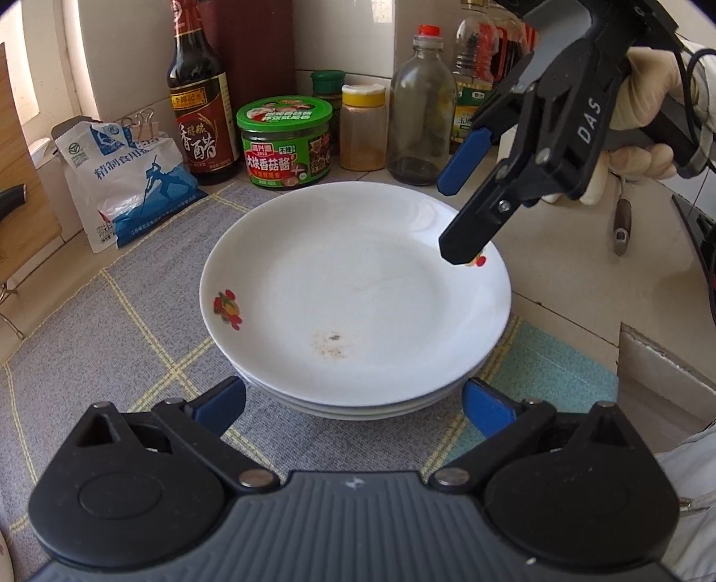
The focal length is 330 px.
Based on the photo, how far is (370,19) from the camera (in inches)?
10.81

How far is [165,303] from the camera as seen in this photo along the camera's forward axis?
0.23 metres

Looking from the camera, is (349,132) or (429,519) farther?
(349,132)

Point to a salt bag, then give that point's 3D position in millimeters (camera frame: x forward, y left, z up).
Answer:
(125, 179), at (262, 230, 123)

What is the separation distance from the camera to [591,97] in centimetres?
8.1

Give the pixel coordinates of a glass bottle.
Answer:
(421, 117)

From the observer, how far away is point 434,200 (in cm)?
23.1

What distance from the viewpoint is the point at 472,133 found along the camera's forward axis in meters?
0.20

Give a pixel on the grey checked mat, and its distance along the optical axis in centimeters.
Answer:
(134, 340), 20.5 centimeters

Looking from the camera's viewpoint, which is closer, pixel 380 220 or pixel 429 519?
pixel 429 519

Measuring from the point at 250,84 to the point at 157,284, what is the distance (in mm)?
258

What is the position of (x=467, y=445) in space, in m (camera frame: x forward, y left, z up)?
(0.161, -0.060, -0.077)

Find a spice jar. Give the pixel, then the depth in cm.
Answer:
[364,128], 32.9 cm

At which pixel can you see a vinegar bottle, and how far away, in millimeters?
(202, 103), 279 millimeters

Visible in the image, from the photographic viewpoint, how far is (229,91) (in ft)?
1.01

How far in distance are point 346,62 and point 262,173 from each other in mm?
180

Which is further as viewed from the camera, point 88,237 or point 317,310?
point 88,237

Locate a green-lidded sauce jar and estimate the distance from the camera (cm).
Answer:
[287,143], 29.5 cm

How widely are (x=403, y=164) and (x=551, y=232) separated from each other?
170 millimetres

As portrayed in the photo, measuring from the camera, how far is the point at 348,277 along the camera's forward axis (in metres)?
0.22

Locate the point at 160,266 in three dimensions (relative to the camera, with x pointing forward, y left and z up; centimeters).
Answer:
(25.6, 16.9, 3.1)

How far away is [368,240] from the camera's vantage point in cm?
23.7
